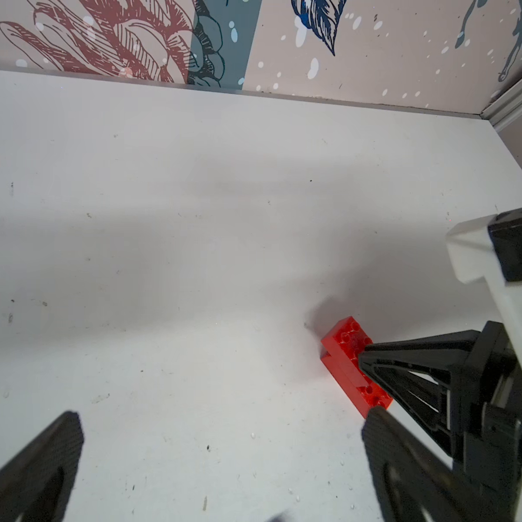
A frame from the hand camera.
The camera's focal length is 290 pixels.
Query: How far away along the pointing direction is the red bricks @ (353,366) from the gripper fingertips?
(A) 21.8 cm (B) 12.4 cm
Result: (B)
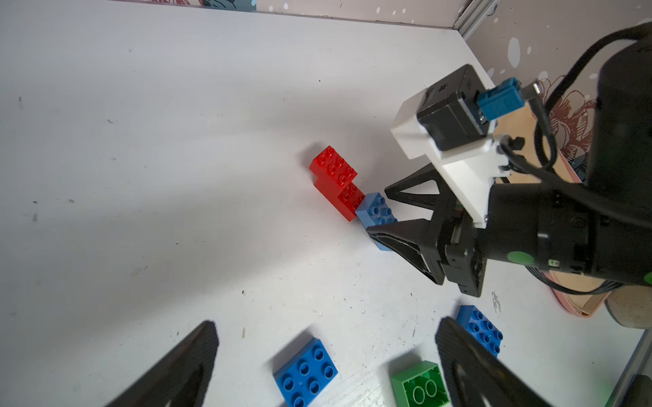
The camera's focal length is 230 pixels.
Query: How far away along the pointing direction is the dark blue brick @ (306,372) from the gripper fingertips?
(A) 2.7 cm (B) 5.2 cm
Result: (B)
